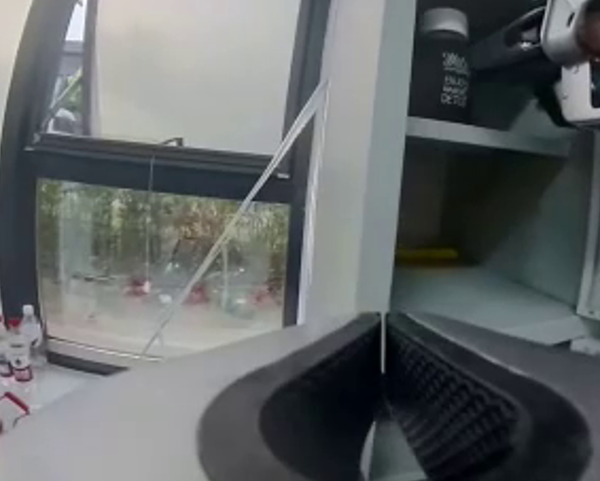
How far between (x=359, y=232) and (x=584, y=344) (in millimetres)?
311

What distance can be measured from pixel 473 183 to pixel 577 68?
39.6 centimetres

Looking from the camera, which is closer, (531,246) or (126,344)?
(531,246)

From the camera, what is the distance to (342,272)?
32.6cm

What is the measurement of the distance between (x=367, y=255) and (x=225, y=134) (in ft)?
2.737

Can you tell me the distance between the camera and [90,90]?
3.300ft

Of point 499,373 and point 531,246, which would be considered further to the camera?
point 531,246

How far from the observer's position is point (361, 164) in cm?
26.4

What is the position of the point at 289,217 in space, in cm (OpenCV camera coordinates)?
(-3.2, -6.6, 94.6)

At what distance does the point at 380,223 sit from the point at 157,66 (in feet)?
3.357

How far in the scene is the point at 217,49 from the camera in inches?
35.83

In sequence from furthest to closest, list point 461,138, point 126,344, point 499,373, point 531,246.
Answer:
point 126,344 > point 531,246 > point 461,138 > point 499,373

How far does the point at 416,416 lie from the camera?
3.91 inches

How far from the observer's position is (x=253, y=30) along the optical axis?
891 mm

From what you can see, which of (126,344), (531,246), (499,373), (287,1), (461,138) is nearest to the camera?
(499,373)

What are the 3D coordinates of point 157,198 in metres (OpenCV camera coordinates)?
(-0.423, -0.111, 0.952)

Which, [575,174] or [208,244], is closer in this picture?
[575,174]

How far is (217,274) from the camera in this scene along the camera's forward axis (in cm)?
102.5

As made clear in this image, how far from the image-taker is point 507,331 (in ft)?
0.955

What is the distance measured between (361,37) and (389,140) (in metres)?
0.150

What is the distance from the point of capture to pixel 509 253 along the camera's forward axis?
1.449ft

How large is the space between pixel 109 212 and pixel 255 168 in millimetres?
488

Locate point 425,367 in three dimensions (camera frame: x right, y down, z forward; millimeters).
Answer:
(35, 39, 90)
